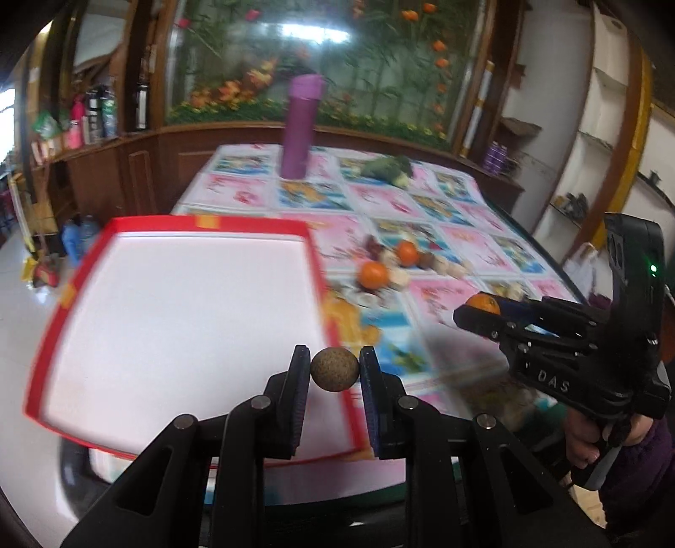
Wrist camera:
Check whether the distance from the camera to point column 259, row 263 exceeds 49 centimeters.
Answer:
No.
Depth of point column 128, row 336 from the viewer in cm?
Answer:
17.0 centimeters.
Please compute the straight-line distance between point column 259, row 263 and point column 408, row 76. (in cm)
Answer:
154.6 centimeters.
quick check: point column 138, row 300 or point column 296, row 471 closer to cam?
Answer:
Point column 296, row 471.
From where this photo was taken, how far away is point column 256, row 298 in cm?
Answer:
24.1 centimeters.
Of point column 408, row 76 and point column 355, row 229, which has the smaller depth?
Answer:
Point column 355, row 229.
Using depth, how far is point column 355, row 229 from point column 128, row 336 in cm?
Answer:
32.7 centimeters.
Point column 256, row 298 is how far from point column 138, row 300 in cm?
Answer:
12.2 centimeters.
